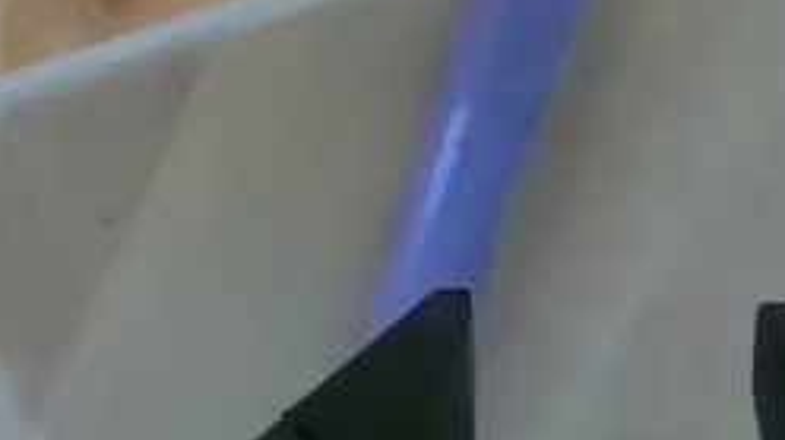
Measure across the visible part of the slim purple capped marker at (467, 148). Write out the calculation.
Physical span ≈ 1.8 cm
Opposite edges: (427, 136), (521, 166)
Span in the image = sqrt((521 - 427)^2 + (166 - 136)^2) = 99 px
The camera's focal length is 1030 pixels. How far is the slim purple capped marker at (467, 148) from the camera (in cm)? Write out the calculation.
Distance from the camera = focal length * physical span / span in the image = 1030 * 1.8 / 99 = 18.7 cm
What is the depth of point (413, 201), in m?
0.188
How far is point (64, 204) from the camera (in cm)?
18.0
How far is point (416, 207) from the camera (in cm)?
18.8
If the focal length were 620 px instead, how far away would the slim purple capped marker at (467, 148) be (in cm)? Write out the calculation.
Distance from the camera = focal length * physical span / span in the image = 620 * 1.8 / 99 = 11.3 cm
